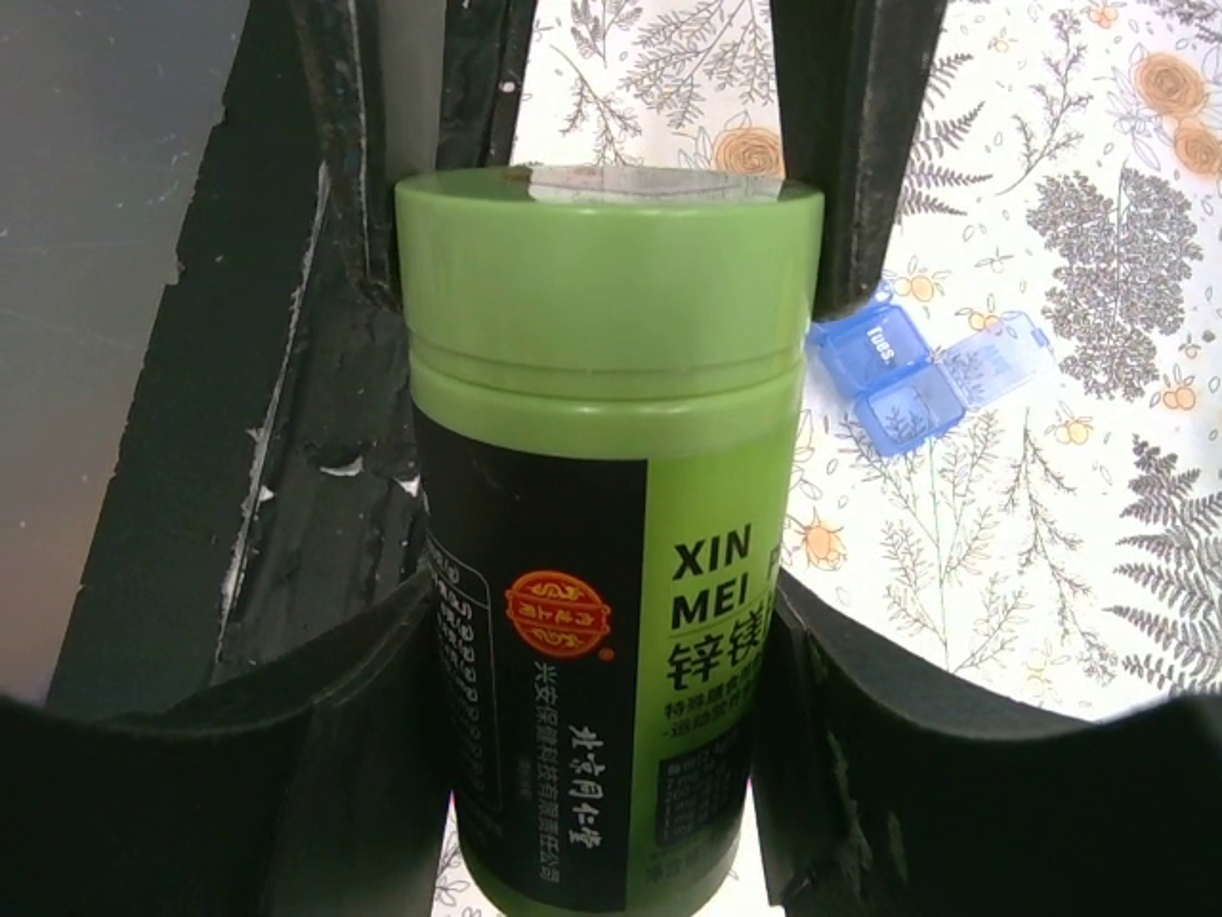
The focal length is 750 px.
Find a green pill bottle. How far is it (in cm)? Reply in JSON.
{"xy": [602, 575], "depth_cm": 8.3}
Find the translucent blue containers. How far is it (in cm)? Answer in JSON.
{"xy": [917, 373], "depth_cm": 30.9}
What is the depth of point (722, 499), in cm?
8.3
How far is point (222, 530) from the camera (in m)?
0.287
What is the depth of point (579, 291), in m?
0.069
